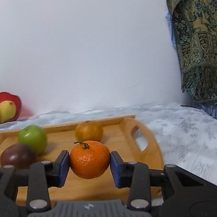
**Distance from camera to the point at [159, 32]: does it exceed 400 millimetres?**
yes

**How far is the tray at [148, 150] located from the orange tangerine at [89, 159], in mm?**
approx. 158 millimetres

**Check whether the distance from the camera to the orange tangerine at [89, 159] is below 170 millimetres.**
yes

**Compute the norm of the vector from the point at [159, 32] to the point at [158, 43]. Report lengths in mm.**
approx. 54 millimetres

**What distance separates the tray at [148, 150] from the camera, in mm?**
approx. 261 millimetres

**How far away from the viewer does the point at [15, 79] sit, in mm?**
approx. 710 millimetres

**Who is nearer to the camera, the point at [48, 27] or the apple at [32, 138]?**
the apple at [32, 138]

